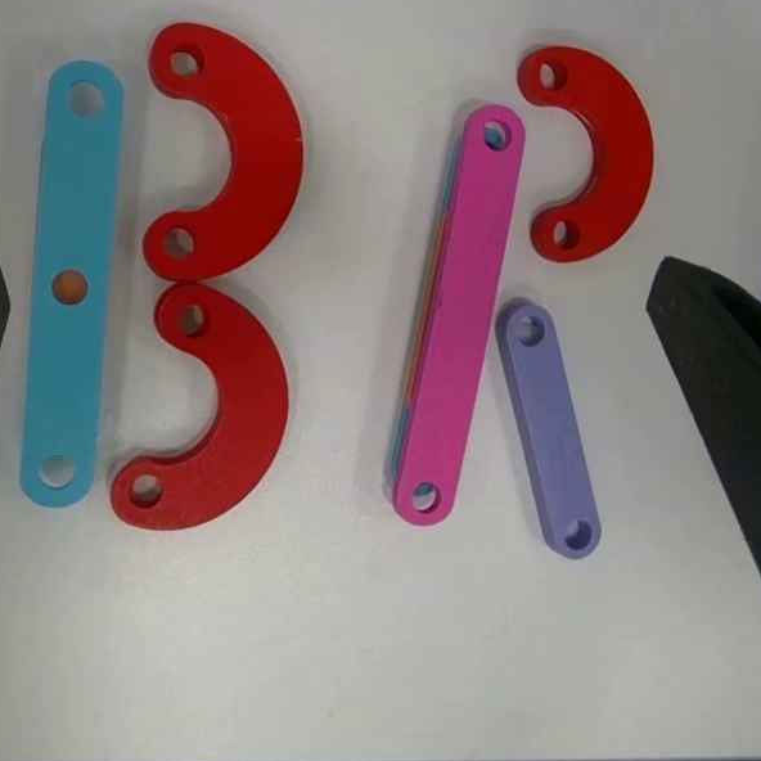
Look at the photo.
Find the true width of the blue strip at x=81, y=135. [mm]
About 20 mm
